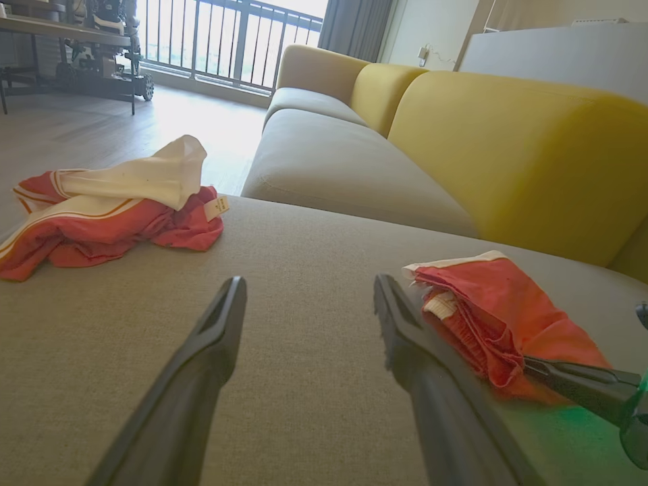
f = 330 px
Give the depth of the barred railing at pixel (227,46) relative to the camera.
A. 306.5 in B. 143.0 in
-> B. 143.0 in
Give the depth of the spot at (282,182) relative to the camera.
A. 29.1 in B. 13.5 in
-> A. 29.1 in
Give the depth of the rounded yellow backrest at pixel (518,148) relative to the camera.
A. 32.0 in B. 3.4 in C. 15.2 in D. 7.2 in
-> A. 32.0 in
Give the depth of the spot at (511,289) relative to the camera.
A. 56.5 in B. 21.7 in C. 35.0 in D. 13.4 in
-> D. 13.4 in
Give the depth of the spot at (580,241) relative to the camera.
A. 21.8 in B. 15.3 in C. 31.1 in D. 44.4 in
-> C. 31.1 in
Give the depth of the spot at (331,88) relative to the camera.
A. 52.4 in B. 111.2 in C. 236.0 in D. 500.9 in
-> B. 111.2 in
